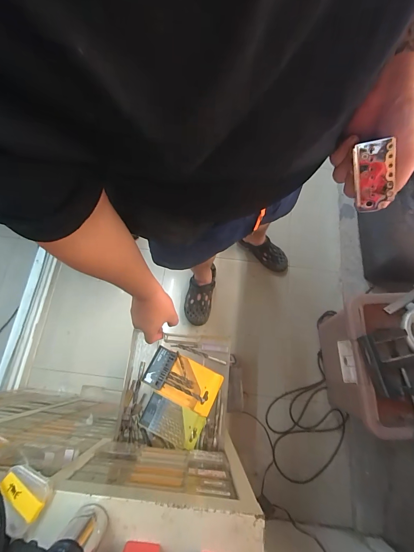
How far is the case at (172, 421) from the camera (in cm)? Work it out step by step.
Endpoints: (144, 410), (199, 437)
Real size ≈ 13.6 cm
Apparent size = √((199 − 144)² + (437 − 410)²) = 61 px
Focal length ≈ 280 px
Distance from the camera = focal length × real size ÷ apparent size = 280 × 13.6 ÷ 61 = 62.4 cm
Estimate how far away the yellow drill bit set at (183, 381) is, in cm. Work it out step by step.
Endpoints: (150, 362), (216, 398)
Real size ≈ 17.4 cm
Apparent size = √((216 − 150)² + (398 − 362)²) = 75 px
Distance from the camera = focal length × real size ÷ apparent size = 280 × 17.4 ÷ 75 = 65.0 cm
